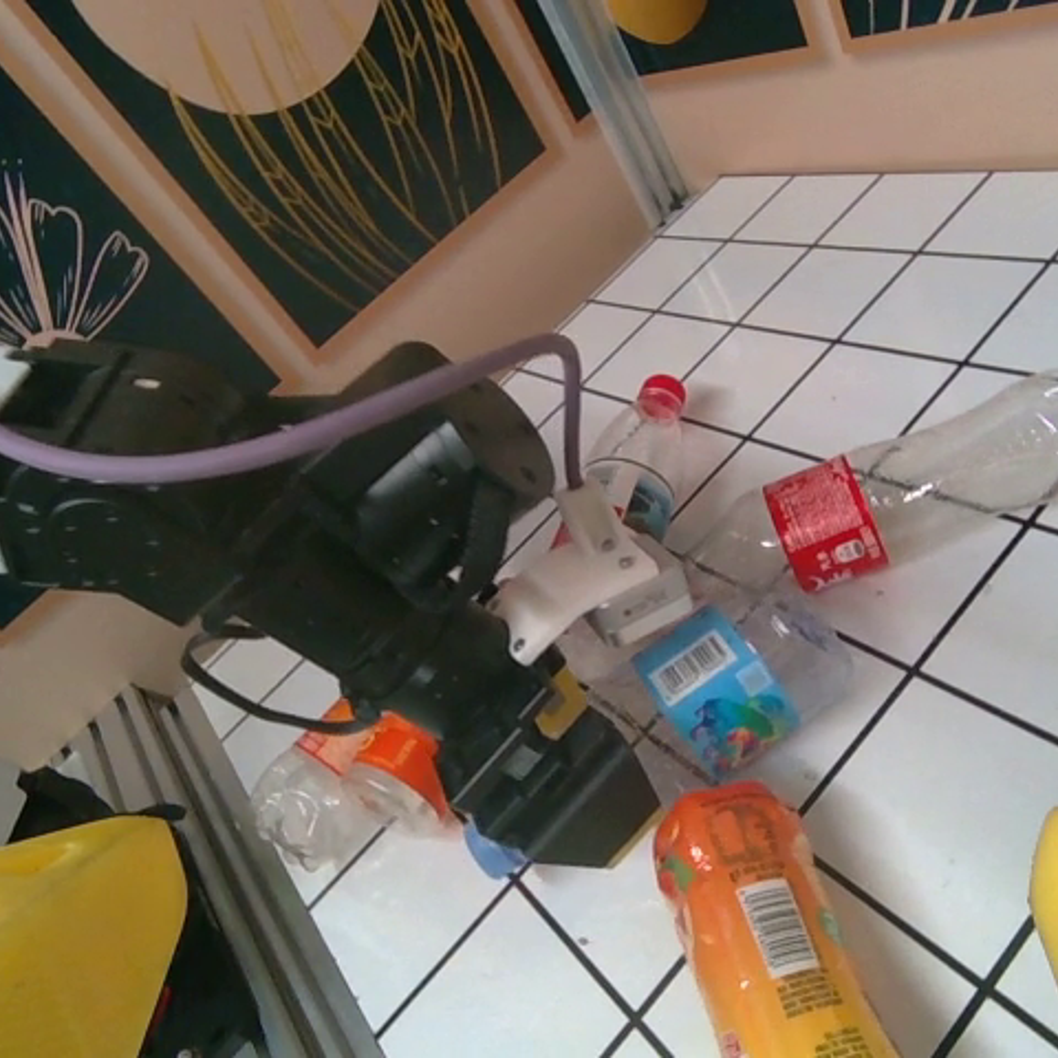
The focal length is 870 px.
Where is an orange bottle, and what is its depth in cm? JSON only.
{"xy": [741, 882], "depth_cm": 31.9}
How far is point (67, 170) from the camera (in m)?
0.64
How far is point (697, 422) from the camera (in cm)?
62.7
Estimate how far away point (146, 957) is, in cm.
8.7
